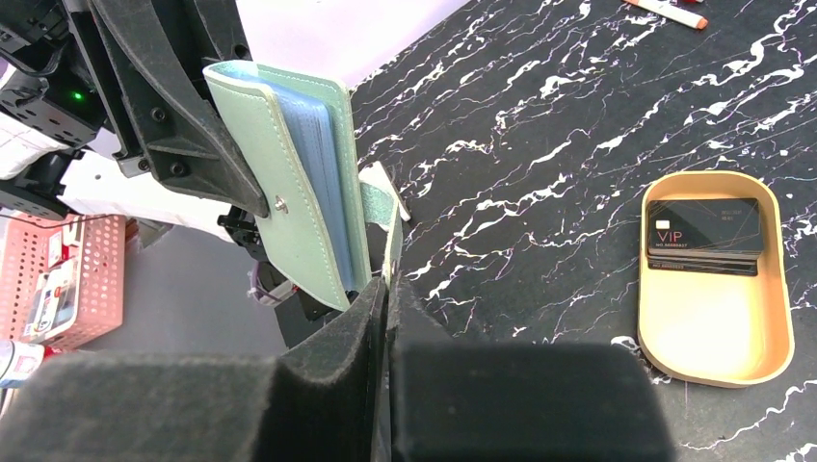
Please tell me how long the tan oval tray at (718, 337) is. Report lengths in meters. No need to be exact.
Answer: About 0.19 meters, I think.
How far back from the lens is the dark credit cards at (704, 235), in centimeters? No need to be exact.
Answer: Somewhere near 38 centimeters.
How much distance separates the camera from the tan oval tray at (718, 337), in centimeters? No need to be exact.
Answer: Somewhere near 36 centimeters.
